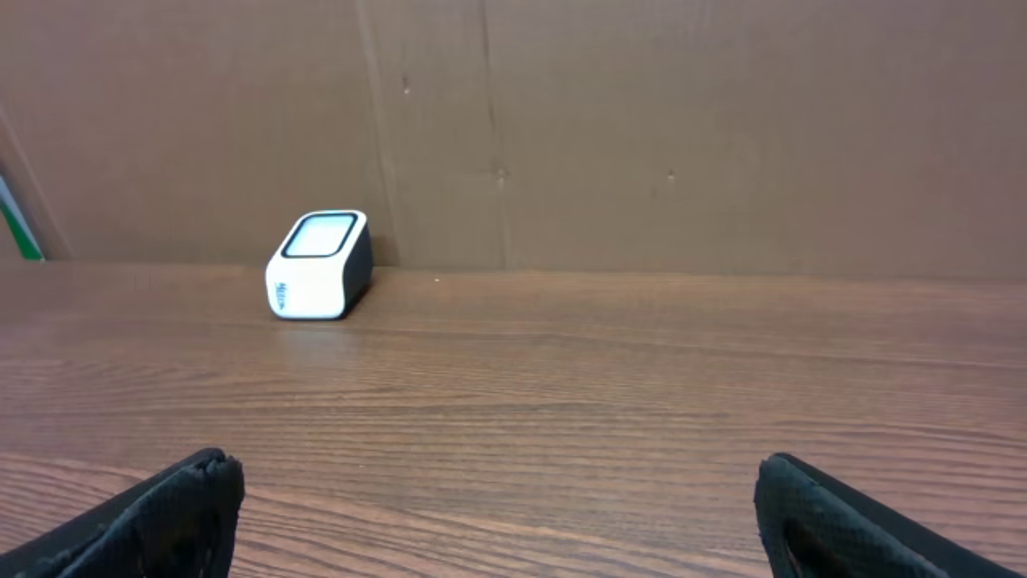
Estimate the white barcode scanner's real width, not how big it looks in the image. [inches]

4.4

what depth is the white barcode scanner at
[inches]

21.6

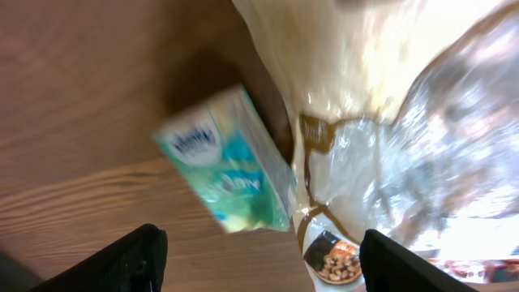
Estimate the teal packet's real width, not how big it looks in the image. [inches]

2.1

what depth is the teal packet at
[inches]

4.9

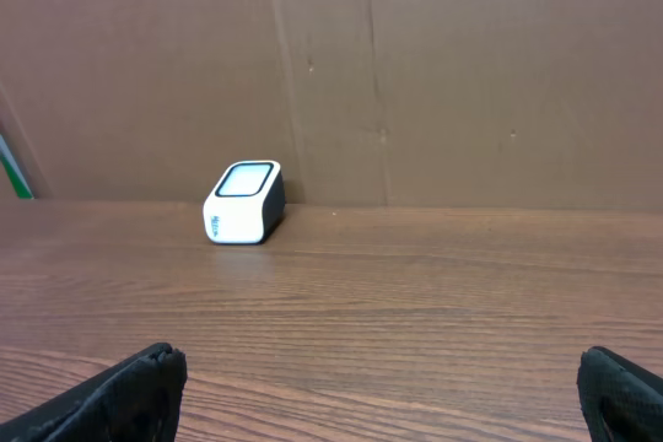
what depth is the white barcode scanner at
[inches]

21.7

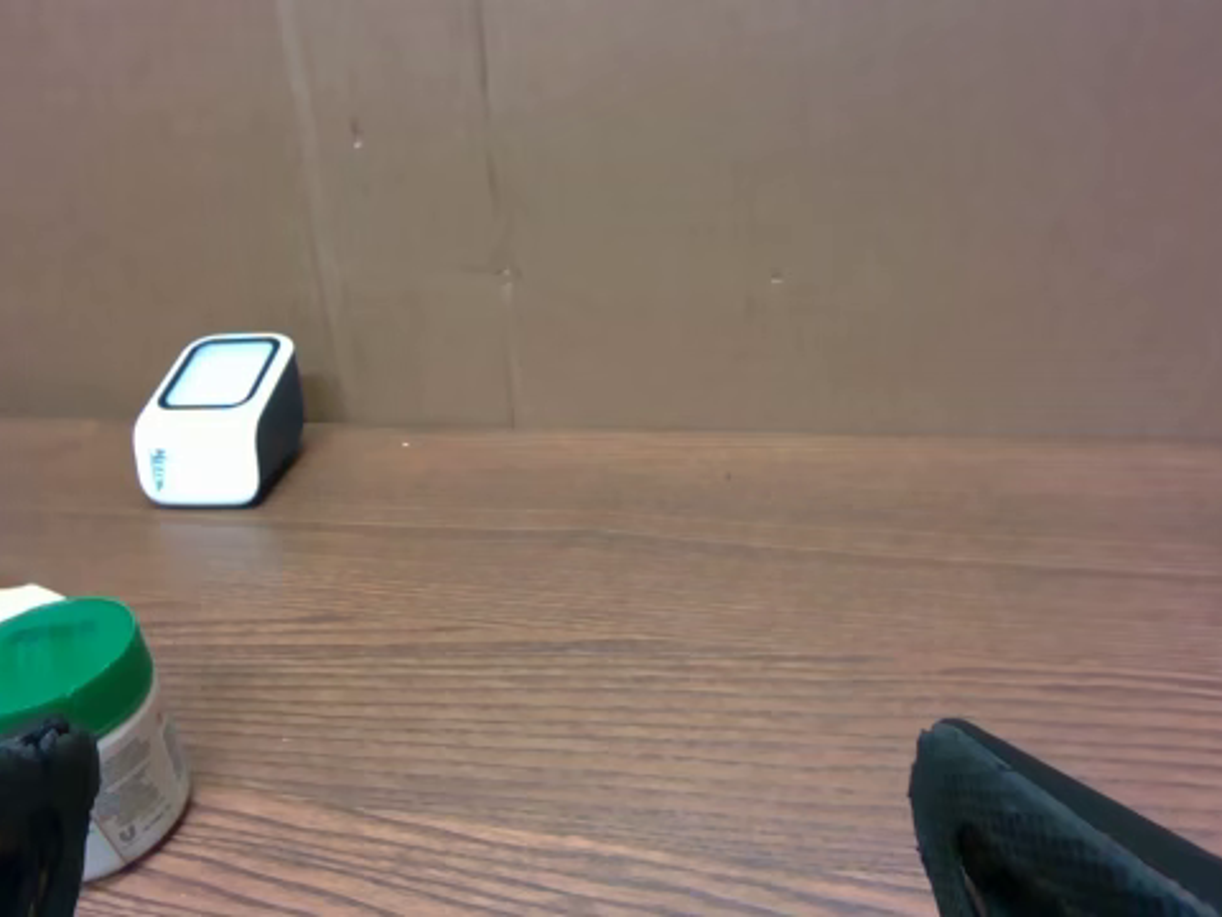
what depth is the green-lidded jar seen at <59, 663> at
[inches]

11.2

